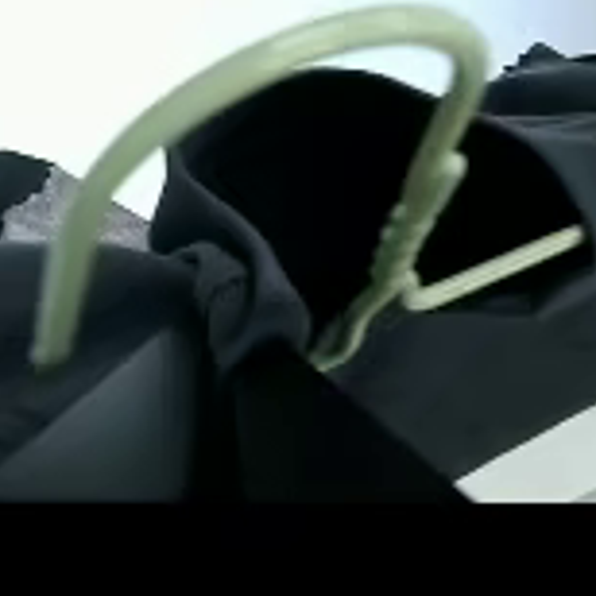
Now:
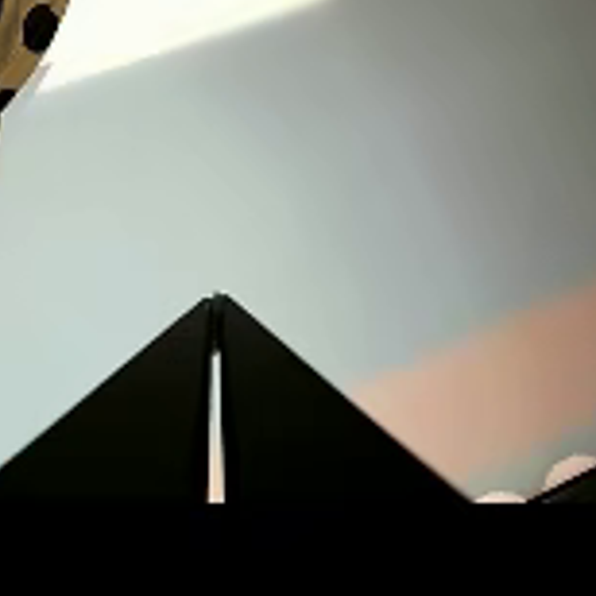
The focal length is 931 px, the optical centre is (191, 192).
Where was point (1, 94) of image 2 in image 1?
out of view
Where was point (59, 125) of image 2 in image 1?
out of view
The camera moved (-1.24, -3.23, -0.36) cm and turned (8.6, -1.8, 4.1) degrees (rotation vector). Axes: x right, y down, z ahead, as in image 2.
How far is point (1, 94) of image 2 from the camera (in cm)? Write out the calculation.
Match in image 1: out of view, so can't triangulate
Estimated depth: about 53.3 cm
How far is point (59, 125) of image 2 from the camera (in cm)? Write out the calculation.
Match in image 1: out of view, so can't triangulate
Estimated depth: about 54.0 cm
